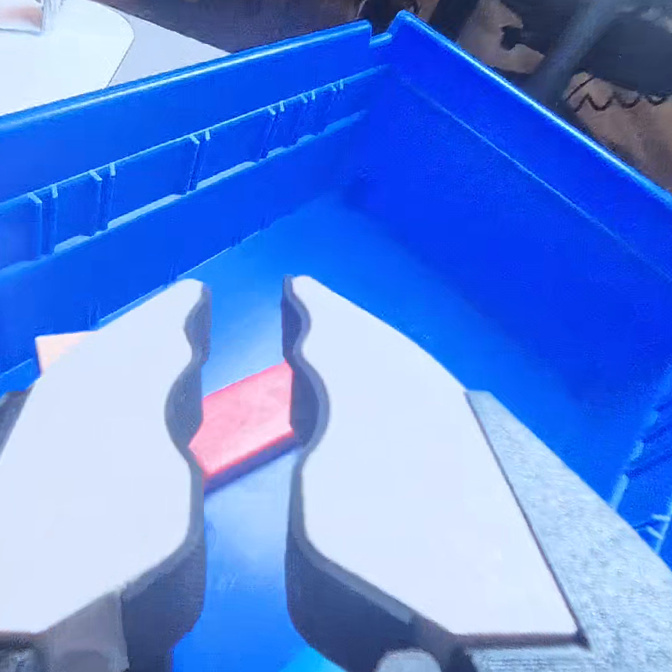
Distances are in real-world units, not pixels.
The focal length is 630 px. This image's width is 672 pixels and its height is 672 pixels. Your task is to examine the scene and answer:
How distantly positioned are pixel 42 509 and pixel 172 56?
15.56 inches

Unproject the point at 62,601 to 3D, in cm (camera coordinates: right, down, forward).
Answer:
(-2.9, 2.8, 6.3)

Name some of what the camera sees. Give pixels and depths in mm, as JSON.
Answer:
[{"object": "bin", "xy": [592, 161], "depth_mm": 300}]

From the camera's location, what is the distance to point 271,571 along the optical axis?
0.222 metres

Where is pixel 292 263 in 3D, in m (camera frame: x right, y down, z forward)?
(-0.024, -0.037, 0.322)

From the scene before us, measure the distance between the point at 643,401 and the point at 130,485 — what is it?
279 mm

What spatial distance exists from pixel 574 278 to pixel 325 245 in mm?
123

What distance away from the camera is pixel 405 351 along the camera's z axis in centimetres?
10.7

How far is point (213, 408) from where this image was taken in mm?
230

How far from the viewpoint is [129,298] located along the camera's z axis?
26.1cm

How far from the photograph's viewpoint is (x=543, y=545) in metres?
0.076

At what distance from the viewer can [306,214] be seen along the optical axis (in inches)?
13.83

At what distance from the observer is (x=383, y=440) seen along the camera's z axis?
0.289 feet

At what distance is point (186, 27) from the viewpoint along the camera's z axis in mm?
1858
